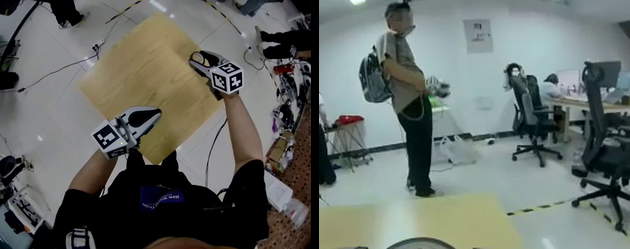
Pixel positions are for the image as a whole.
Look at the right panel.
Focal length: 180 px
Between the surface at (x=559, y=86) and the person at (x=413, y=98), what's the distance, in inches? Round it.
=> In the real scene, the surface at (x=559, y=86) and the person at (x=413, y=98) are separated by 101 inches, point to point.
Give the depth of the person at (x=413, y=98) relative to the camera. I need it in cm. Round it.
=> The camera sees the person at (x=413, y=98) at a depth of 132 centimeters.
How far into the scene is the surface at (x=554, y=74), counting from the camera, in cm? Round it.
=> Relative to the camera, the surface at (x=554, y=74) sits at a depth of 312 centimeters.
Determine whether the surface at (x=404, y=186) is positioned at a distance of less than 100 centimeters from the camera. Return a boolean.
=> false
